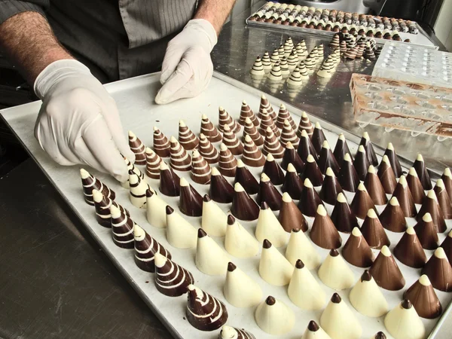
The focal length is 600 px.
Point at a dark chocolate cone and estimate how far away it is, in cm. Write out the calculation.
Pixel: (325, 230)
Endpoints: (317, 207), (331, 248)
Size in the image = √((331 − 317)² + (248 − 207)²) = 43 px
True size ≈ 4.6 cm
Depth = focal length × true size ÷ size in the image = 600 × 4.6 ÷ 43 = 64.2 cm
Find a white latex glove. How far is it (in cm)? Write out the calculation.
Pixel: (79, 120)
Endpoints: (47, 65), (121, 181)
Size in the image = √((121 − 47)² + (181 − 65)²) = 138 px
True size ≈ 16.0 cm
Depth = focal length × true size ÷ size in the image = 600 × 16.0 ÷ 138 = 69.6 cm
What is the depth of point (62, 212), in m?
0.680
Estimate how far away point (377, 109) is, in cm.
83.8
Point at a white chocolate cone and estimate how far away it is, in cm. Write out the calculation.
Pixel: (241, 288)
Endpoints: (227, 265), (254, 305)
Size in the image = √((254 − 227)² + (305 − 265)²) = 48 px
True size ≈ 4.5 cm
Depth = focal length × true size ÷ size in the image = 600 × 4.5 ÷ 48 = 56.2 cm
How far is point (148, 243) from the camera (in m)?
0.588
